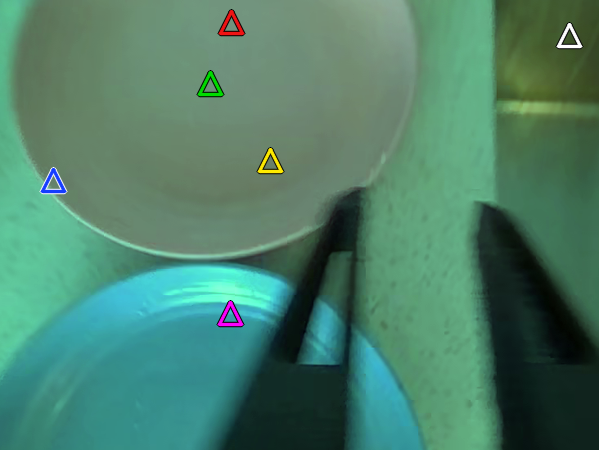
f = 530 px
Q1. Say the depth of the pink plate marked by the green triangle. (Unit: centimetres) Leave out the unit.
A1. 29.1

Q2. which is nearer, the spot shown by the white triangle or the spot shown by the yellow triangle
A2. spot shown by the yellow triangle

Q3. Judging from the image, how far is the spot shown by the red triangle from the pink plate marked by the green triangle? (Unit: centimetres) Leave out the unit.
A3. 3.7

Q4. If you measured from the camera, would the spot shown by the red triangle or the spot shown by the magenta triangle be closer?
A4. spot shown by the magenta triangle

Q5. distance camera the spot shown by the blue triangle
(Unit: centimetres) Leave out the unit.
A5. 25.6

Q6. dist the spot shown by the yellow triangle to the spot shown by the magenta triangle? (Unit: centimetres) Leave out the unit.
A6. 7.8

